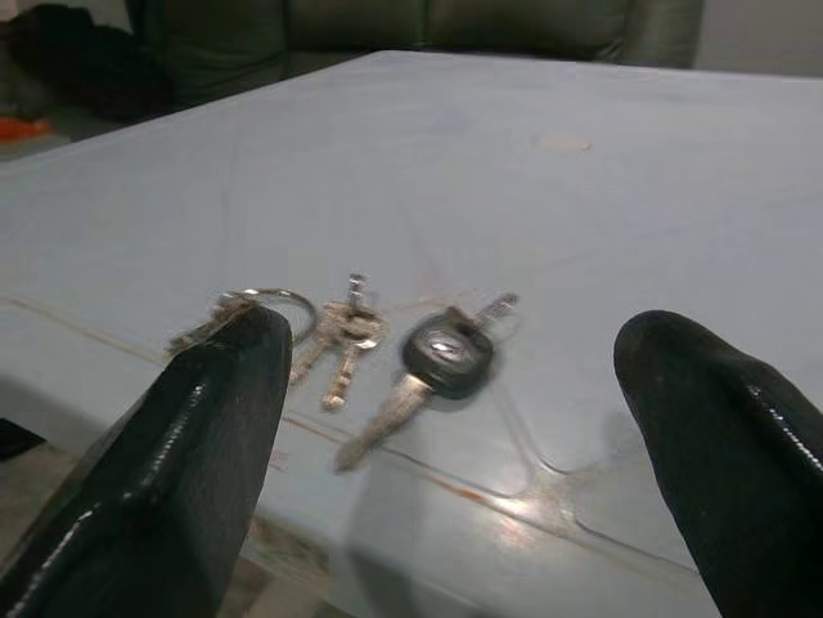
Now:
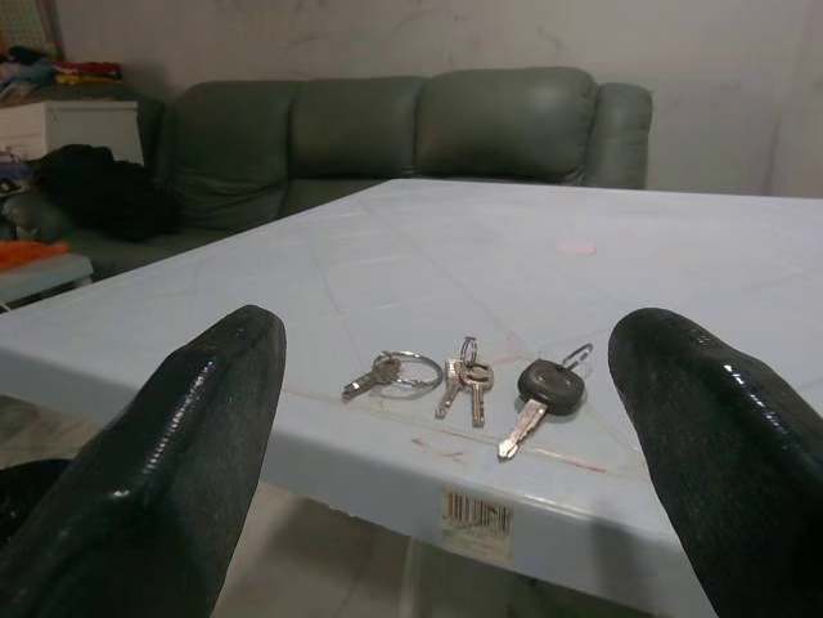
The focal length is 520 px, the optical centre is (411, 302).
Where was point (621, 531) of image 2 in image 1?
out of view
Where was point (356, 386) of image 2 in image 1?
[187, 341]
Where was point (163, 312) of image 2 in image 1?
[18, 217]
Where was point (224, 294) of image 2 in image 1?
[104, 194]
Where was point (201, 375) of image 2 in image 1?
on the gripper
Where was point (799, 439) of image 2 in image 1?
on the gripper
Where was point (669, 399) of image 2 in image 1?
on the gripper
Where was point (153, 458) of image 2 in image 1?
on the gripper
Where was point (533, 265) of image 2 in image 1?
[503, 166]
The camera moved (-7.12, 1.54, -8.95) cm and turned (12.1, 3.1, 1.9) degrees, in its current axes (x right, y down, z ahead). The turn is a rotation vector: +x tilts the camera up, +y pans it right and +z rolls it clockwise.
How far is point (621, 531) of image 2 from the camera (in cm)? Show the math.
Match in image 1: out of view, so can't triangulate
Estimated depth ~ 20.0 cm
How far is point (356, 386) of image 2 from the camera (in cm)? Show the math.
Match in image 1: (187, 341)
Lens distortion: small
Without the rotation = (187, 341) rotated by (-12.1, -3.1, -1.9) degrees = (146, 466)
Parallax in x = 146 - 356 = -210 px
Pixels from centre = 146 - 411 = -265 px
Depth = (focal length * move right - pixels from centre * move ahead) / parallax = (520 * (-7.12) - (-265) * (-8.95)) / (-210) = (-3702.4 - 2371.75) / (-210) = -6074.15 / (-210) = 28.9 cm
